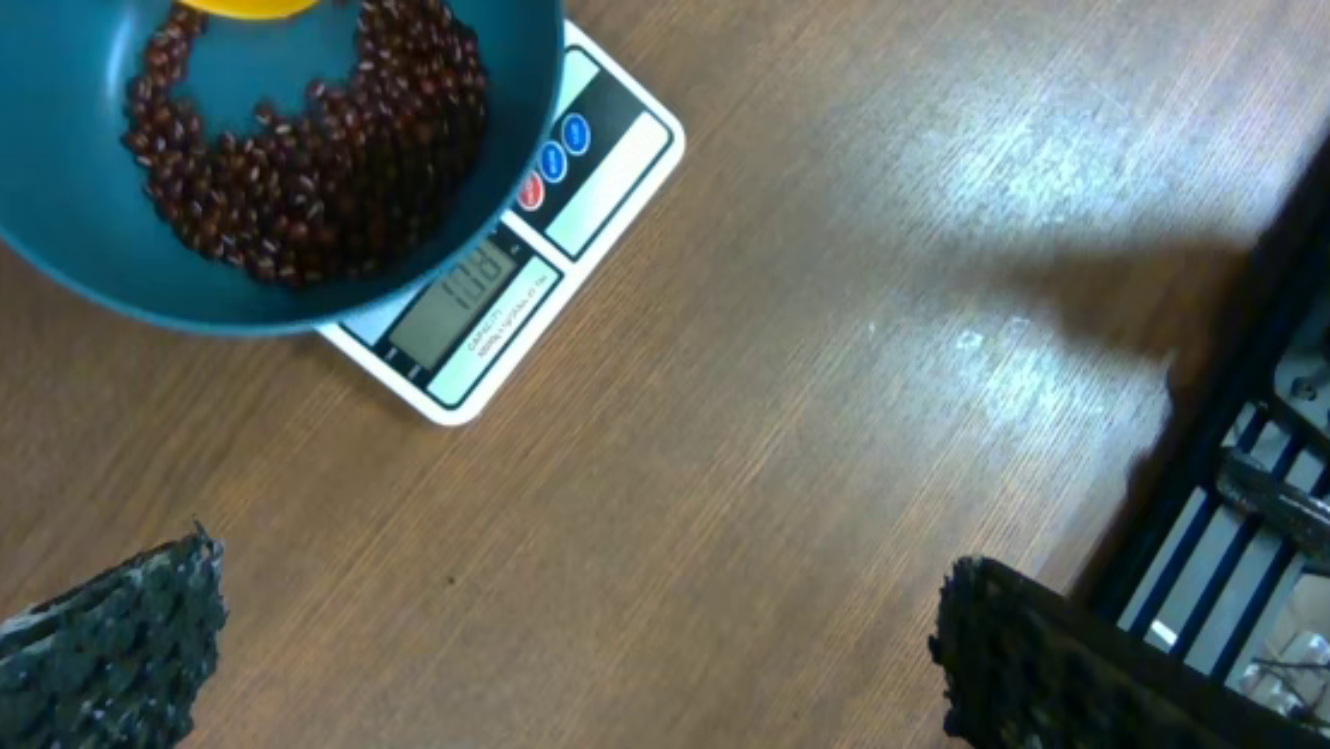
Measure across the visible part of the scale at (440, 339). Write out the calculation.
Real span ≈ 15.0 cm
Edge pixels: (388, 385), (632, 82)
Span in the image = √((632 - 388)² + (385 - 82)²) = 389 px
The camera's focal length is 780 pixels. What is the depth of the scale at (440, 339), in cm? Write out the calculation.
Depth = focal length · real span / span in the image = 780 · 15.0 / 389 = 30.1 cm
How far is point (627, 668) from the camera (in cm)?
30.3
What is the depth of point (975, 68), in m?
0.355
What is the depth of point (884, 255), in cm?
33.8
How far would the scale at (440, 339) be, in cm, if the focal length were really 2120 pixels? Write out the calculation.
Depth = focal length · real span / span in the image = 2120 · 15.0 / 389 = 81.7 cm
